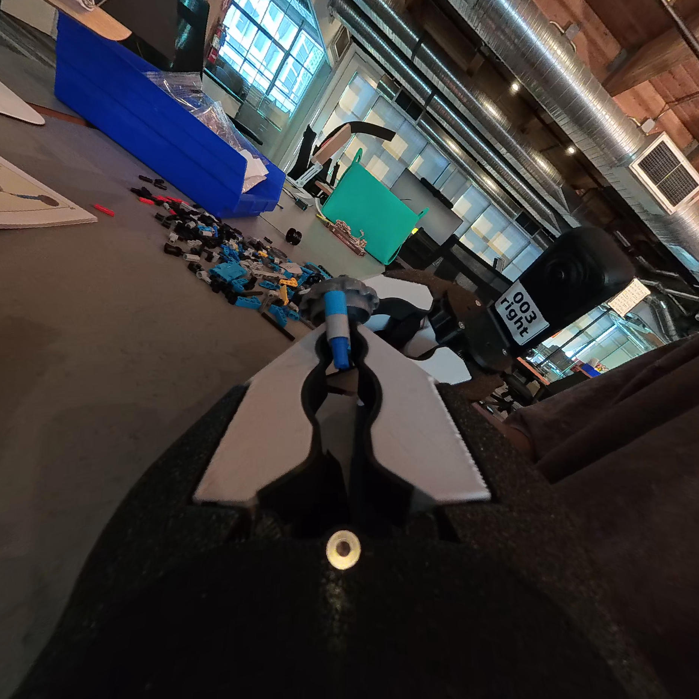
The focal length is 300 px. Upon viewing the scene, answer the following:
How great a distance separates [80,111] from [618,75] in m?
4.513

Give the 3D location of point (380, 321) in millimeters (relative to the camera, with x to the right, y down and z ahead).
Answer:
(22, -20, 213)

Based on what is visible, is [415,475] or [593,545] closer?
[415,475]

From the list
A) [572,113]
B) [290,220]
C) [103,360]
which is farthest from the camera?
[572,113]

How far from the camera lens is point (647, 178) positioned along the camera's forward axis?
2909 millimetres

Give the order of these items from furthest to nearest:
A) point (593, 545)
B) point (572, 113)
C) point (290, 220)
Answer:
point (572, 113) → point (290, 220) → point (593, 545)

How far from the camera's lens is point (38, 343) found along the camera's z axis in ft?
0.545

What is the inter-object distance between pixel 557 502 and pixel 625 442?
1.059 ft

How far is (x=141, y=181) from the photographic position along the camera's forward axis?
409 millimetres

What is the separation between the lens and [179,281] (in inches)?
11.61

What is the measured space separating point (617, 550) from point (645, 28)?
4.496 metres

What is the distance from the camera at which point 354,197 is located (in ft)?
4.477

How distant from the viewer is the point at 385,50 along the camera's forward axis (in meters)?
4.677

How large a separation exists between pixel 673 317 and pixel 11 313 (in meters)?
7.247

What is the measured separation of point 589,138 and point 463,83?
6.810 feet

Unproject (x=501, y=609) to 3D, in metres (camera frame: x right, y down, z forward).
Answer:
(0.023, 0.039, 0.045)

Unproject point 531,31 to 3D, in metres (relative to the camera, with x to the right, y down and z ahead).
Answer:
(1.552, -2.722, 2.629)

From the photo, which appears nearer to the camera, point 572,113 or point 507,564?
point 507,564

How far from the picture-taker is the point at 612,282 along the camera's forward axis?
0.162m

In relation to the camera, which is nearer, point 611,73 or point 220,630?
point 220,630

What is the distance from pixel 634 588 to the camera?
0.200m

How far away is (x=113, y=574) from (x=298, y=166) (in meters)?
3.308

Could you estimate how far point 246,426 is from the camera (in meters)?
0.080
